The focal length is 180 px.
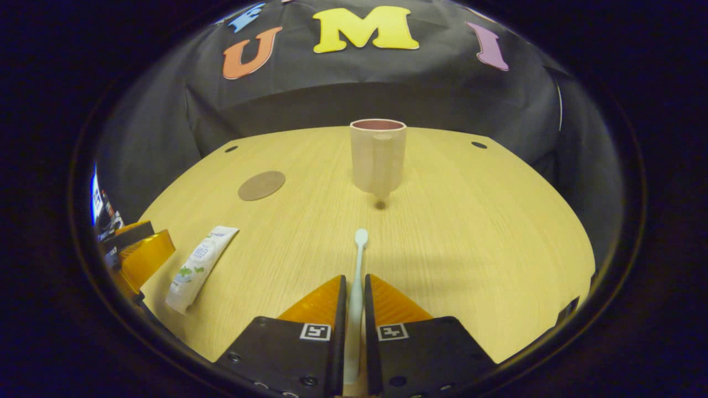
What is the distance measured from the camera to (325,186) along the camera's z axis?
0.926 feet

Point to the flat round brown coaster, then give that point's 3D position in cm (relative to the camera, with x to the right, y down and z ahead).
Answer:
(261, 185), at (-16.5, -6.4, 30.0)

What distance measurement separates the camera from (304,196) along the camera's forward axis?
0.266 m

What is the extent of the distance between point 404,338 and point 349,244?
13.9 cm

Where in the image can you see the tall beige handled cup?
(378, 160)

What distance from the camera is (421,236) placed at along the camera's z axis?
19.7cm

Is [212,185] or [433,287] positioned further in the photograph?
[212,185]

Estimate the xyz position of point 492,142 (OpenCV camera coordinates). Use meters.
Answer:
(0.504, -0.302, 0.459)

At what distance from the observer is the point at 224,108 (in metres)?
0.487

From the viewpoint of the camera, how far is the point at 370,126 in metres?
0.259

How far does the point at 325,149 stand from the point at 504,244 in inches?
16.01

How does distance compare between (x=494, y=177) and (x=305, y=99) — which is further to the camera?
(x=305, y=99)

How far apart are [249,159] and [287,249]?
36.2 centimetres

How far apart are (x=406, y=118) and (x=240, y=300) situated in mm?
673

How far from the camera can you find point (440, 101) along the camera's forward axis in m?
0.441

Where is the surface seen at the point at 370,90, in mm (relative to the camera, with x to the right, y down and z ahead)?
(57, -450, 447)

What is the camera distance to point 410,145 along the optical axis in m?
0.398

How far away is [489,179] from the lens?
10.96 inches

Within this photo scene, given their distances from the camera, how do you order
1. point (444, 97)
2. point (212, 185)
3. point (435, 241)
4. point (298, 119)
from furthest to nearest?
point (298, 119)
point (444, 97)
point (212, 185)
point (435, 241)
